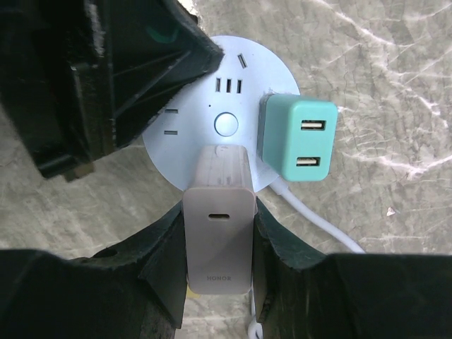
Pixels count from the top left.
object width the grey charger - 1 inch
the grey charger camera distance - 4 inches
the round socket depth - 6 inches
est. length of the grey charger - 3 inches
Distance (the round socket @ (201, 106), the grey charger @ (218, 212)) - 3 inches
